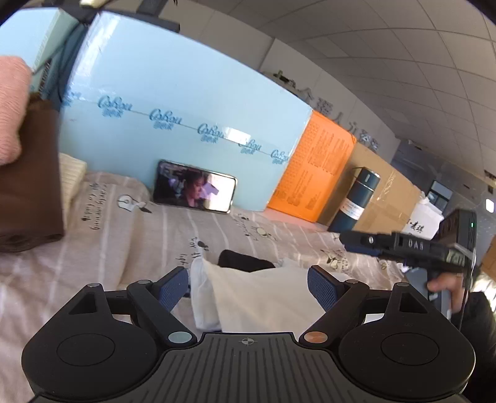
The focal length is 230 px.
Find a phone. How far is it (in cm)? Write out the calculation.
Location: (181, 185)
Edge pixels: (189, 207), (198, 168)
Size in pixels = √((198 - 189)² + (207 - 168)²) = 40 px
Actual size ≈ 7.3 cm
Depth = focal length · actual size / size in pixels = 230 · 7.3 / 40 = 42.0 cm
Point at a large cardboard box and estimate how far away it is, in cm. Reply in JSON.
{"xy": [395, 197], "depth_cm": 71.0}
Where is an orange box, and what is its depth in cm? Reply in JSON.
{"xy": [324, 148], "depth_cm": 58.4}
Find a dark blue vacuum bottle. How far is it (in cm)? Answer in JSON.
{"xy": [353, 205], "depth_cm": 60.4}
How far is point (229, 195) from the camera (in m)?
0.455
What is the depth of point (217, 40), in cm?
307.1
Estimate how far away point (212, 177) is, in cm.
42.4
